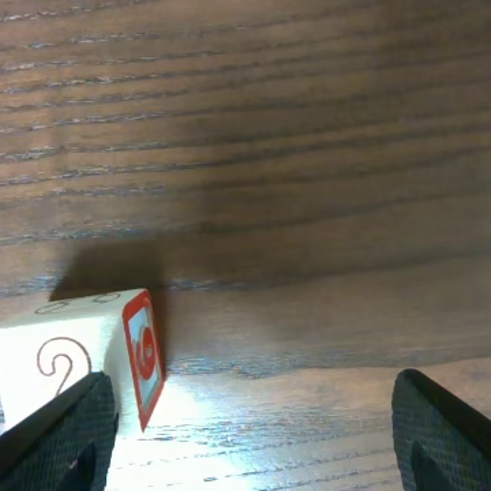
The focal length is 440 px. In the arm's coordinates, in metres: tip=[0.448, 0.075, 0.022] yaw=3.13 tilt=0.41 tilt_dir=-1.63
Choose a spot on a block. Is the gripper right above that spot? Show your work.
Block: at (78, 336)
Going straight down, the gripper lands at: (245, 361)
Gap right in the picture: about -0.037 m
Gap up in the picture: about 0.014 m
Picture right, in the arm's axes = (cos(yaw), sin(yaw)) = (cos(3.13), sin(3.13)) = (-1.000, 0.012)
Picture up, in the arm's axes = (-sin(yaw), cos(yaw)) = (-0.012, -1.000)
Move = gap right * picture right + gap up * picture up = -0.037 * (-1.000, 0.012) + 0.014 * (-0.012, -1.000) = (0.037, -0.014) m
Target = tip + move = (0.448, 0.075) + (0.037, -0.014) = (0.485, 0.061) m
Distance to move = sqrt(0.037^2 + (-0.014)^2) = 0.040 m
Lined up (within 0.02 m)? 0.040 >= 0.02, so no
